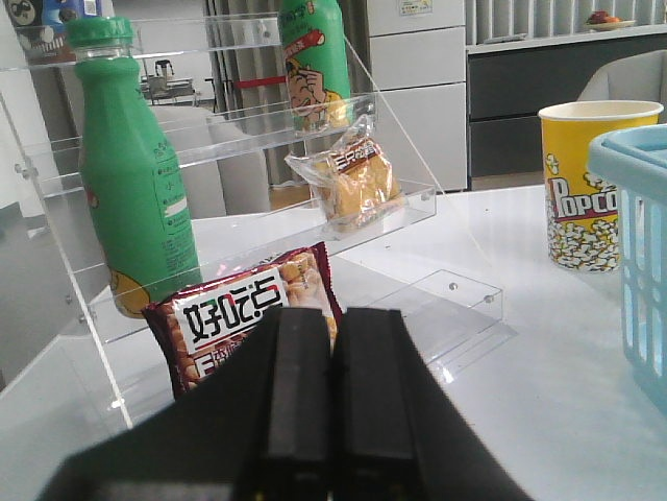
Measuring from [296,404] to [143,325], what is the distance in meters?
0.323

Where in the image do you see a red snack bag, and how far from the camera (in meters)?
[245,314], 0.358 meters

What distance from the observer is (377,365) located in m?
0.090

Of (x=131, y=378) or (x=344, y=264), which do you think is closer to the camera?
(x=131, y=378)

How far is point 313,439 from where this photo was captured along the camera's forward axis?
0.074 meters

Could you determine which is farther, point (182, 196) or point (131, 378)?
point (131, 378)

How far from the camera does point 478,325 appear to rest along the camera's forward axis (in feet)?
1.656

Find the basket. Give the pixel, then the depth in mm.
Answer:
(642, 240), 350 mm

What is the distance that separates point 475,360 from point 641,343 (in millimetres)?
128

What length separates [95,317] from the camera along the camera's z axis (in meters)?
0.349

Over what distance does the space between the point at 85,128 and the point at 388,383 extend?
326 millimetres

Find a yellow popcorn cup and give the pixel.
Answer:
[589, 183]

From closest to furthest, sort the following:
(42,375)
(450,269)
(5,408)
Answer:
1. (5,408)
2. (42,375)
3. (450,269)

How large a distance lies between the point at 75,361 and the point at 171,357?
246 mm

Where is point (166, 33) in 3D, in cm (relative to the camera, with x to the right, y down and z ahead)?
(-16.1, -18.5, 49.3)

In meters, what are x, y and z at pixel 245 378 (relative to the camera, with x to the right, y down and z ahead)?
(-0.015, 0.025, 0.084)

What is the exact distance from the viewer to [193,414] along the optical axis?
0.073 metres

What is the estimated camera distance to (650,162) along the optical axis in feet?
1.001

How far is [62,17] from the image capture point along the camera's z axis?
0.427 meters

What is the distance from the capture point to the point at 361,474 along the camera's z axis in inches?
2.75
